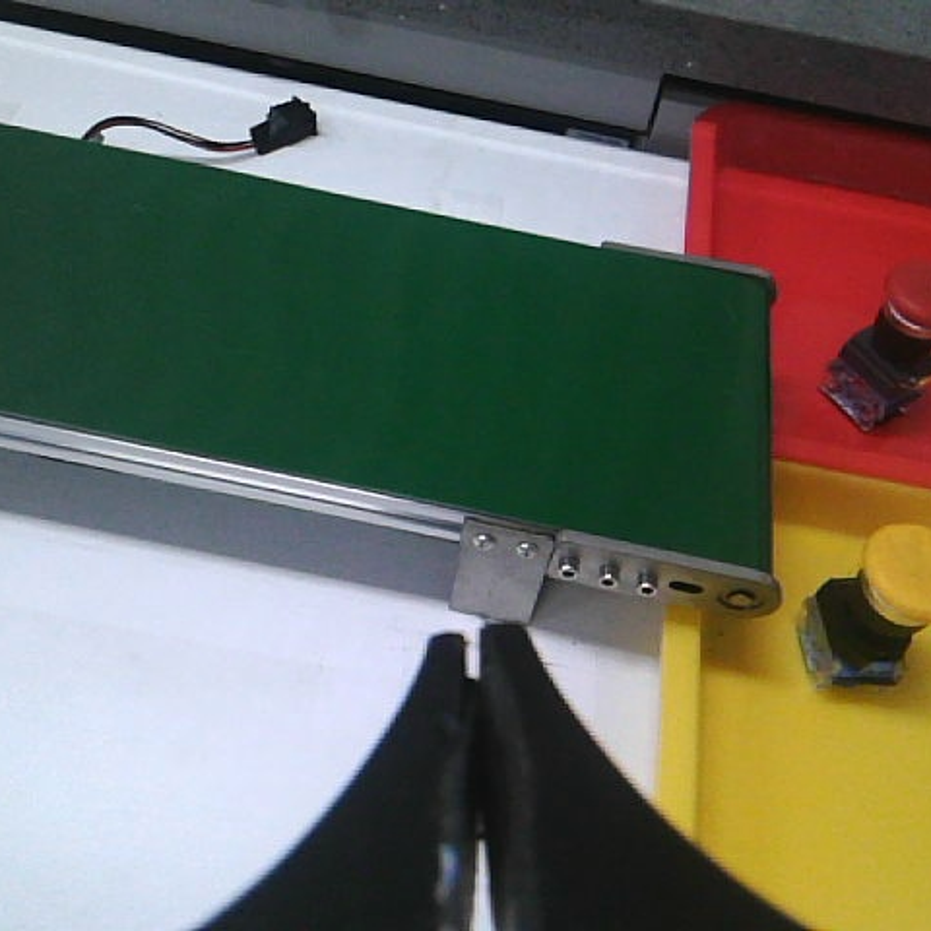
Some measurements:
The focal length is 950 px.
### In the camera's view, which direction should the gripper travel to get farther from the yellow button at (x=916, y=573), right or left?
left

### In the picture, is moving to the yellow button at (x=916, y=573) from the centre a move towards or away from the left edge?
away from

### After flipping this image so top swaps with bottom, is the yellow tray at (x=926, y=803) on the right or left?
right

